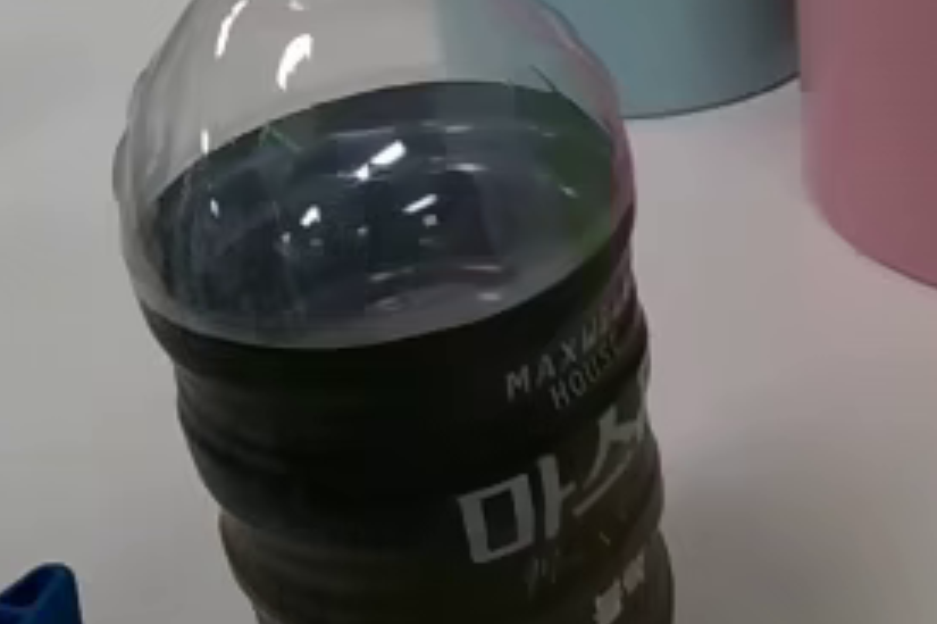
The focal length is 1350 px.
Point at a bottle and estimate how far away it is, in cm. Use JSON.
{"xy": [379, 243], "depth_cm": 15.5}
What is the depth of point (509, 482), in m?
0.17
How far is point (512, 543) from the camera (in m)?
0.18
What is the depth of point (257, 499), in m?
0.17
